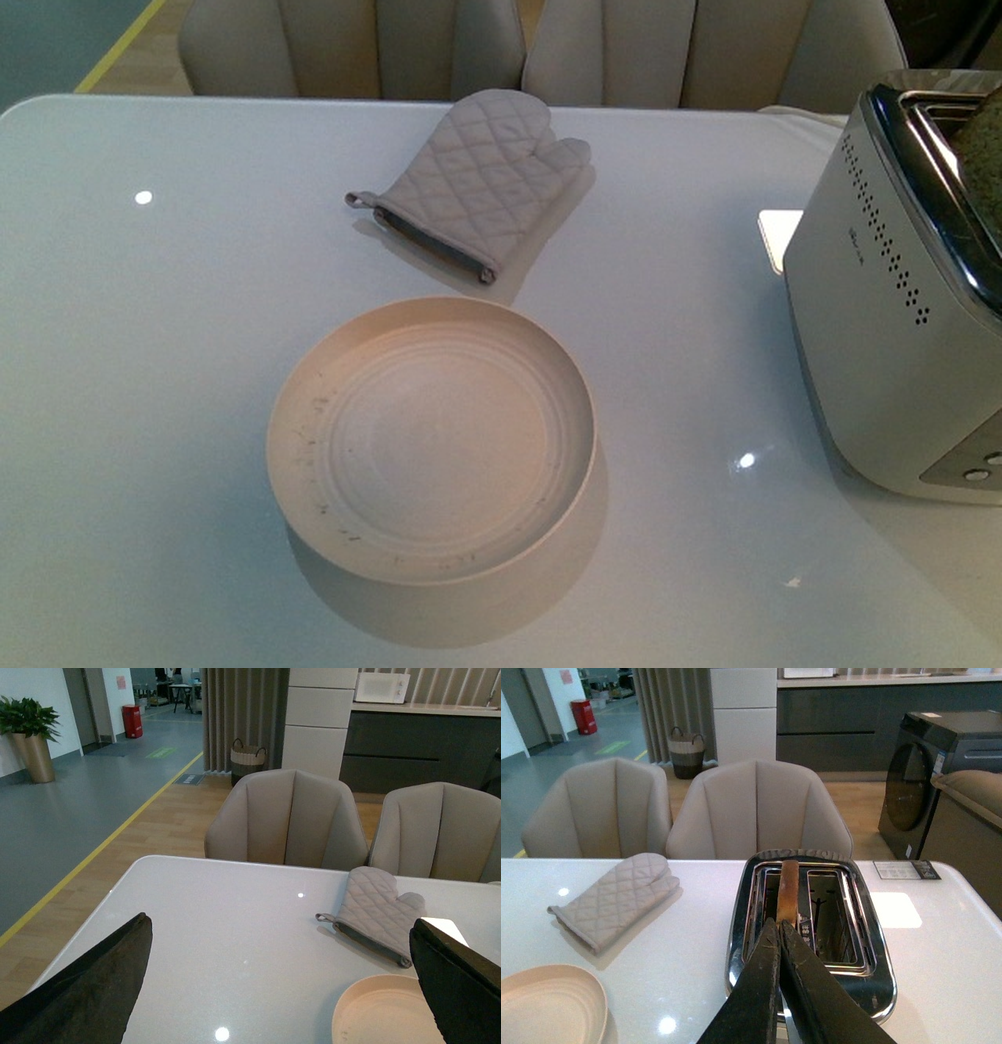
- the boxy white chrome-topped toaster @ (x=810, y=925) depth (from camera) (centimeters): 31.8
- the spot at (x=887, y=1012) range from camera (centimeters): 24.6
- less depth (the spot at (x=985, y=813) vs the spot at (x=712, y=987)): spot at (x=712, y=987)
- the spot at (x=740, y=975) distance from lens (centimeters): 7.4
